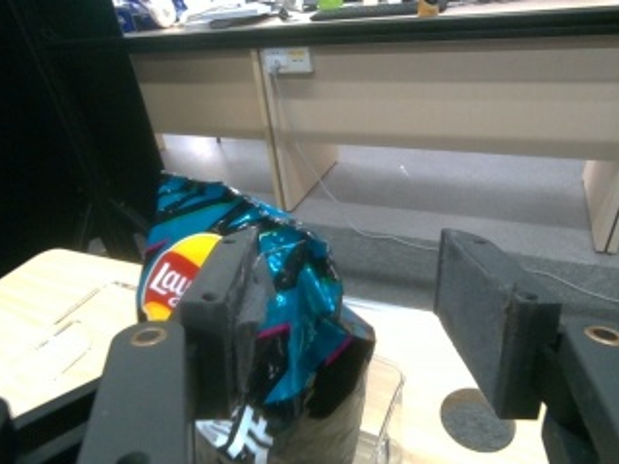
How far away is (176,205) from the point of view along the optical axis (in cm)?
21.7

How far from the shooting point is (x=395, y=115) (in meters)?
1.39

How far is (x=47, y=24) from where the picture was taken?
1128 mm

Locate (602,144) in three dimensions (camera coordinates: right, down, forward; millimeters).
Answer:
(849, -255, 1207)

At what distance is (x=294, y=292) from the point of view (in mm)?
156

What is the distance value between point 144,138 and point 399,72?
79.9 cm

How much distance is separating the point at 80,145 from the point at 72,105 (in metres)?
0.12

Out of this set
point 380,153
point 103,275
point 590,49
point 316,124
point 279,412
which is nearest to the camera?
point 279,412

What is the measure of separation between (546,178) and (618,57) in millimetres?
811

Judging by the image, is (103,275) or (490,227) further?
(490,227)

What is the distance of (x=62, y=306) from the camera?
1.474 feet

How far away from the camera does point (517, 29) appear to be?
2.397 ft

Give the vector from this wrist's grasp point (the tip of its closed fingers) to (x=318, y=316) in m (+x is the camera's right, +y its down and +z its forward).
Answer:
(-0.006, 0.023, 0.039)

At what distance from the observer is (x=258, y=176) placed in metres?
2.10

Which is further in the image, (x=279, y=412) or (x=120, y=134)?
(x=120, y=134)

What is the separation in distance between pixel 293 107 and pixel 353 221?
1.665 ft

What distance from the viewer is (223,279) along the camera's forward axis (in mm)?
79

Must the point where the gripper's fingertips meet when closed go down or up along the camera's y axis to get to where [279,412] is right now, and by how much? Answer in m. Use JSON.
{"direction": "down", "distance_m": 0.063}

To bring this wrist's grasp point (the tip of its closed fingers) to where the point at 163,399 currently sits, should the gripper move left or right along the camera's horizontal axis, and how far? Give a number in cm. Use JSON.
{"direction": "left", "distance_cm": 2.8}

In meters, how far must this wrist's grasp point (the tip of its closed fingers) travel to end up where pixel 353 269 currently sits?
1.37

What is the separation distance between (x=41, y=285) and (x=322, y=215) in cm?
134.1

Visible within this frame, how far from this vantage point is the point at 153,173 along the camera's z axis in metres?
1.29

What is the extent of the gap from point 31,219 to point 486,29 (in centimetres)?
130.6

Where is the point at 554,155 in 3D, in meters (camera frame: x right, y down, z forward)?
(0.748, -0.234, 1.277)

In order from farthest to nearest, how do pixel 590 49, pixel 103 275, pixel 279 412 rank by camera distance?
pixel 590 49 → pixel 103 275 → pixel 279 412

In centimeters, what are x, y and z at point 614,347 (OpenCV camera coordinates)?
(4.5, 1.7, 6.2)

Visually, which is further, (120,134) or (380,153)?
(380,153)
